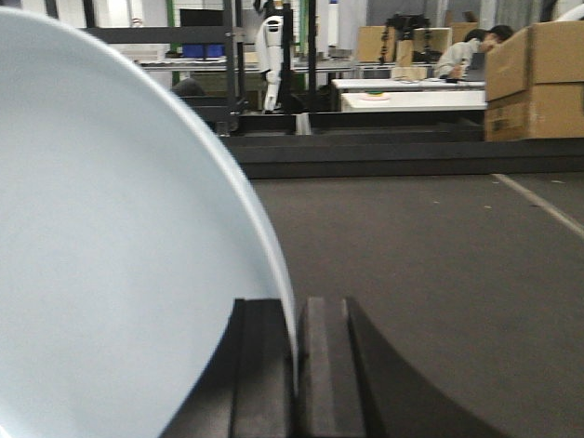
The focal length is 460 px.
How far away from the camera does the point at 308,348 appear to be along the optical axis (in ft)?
0.301

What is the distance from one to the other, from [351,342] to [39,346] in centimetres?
11.0

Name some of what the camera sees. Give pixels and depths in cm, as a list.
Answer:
- white plate (105,229): 14.0 cm

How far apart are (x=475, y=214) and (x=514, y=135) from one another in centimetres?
39.6

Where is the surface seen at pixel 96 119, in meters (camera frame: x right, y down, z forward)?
(-0.057, -0.029, 0.134)

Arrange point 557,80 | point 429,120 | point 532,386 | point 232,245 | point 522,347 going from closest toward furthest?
point 232,245
point 532,386
point 522,347
point 557,80
point 429,120

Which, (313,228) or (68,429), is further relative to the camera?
(313,228)

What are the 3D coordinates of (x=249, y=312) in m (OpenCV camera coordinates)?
(-0.009, 0.021, 0.102)

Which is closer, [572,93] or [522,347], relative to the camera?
[522,347]

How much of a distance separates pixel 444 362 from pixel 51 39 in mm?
503

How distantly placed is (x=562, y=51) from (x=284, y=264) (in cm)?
116.2

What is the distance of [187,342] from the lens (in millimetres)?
140

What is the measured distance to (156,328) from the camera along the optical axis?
0.464 feet

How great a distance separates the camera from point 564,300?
2.002 feet

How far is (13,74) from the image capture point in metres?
0.136

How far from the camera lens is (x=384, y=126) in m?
1.987

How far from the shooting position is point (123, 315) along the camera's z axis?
144 millimetres

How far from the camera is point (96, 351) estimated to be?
0.481ft
